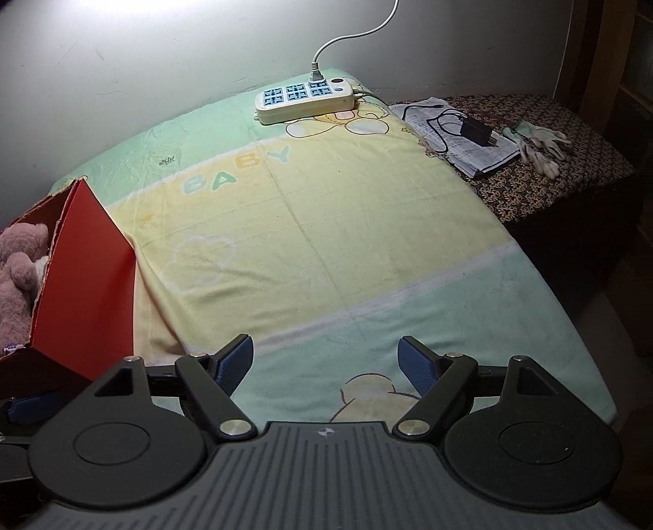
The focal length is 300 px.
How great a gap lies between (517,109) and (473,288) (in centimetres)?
79.7

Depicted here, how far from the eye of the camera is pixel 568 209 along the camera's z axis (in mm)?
531

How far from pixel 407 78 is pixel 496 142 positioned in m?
0.29

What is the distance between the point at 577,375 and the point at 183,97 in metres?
0.79

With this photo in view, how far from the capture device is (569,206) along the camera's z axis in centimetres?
52.7

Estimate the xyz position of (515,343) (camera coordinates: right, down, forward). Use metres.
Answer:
(0.162, 0.068, 0.222)

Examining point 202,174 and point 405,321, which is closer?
point 405,321

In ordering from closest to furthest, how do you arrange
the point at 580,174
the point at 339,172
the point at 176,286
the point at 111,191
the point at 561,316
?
1. the point at 561,316
2. the point at 176,286
3. the point at 339,172
4. the point at 111,191
5. the point at 580,174

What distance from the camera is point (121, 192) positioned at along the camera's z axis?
41.2cm

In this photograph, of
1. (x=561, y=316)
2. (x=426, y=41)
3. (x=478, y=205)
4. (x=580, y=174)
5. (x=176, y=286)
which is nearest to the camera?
(x=561, y=316)

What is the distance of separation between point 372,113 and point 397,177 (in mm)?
171

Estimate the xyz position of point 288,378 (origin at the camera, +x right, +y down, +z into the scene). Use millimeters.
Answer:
(-31, 90, 229)

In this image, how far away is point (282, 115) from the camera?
451 mm

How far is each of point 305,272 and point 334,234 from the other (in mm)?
53

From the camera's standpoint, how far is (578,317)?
31.04 inches

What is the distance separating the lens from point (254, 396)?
22.1cm

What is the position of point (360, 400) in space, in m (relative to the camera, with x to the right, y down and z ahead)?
(0.024, 0.103, 0.214)

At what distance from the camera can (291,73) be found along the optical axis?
0.58 meters

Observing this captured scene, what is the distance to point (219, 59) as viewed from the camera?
498 mm

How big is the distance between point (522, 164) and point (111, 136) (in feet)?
3.02

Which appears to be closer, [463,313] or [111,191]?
[463,313]

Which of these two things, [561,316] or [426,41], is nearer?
[561,316]

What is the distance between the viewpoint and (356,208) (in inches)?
13.01
